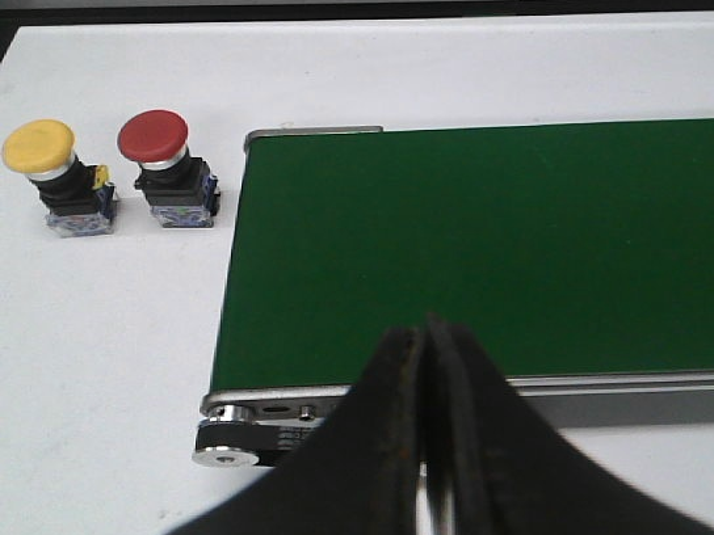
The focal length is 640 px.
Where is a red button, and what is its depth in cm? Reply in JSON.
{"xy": [152, 137], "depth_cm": 36.2}
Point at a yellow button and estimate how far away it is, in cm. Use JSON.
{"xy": [40, 147], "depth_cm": 35.9}
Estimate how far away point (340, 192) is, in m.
0.347
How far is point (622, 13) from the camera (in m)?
0.532
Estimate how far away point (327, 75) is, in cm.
49.5
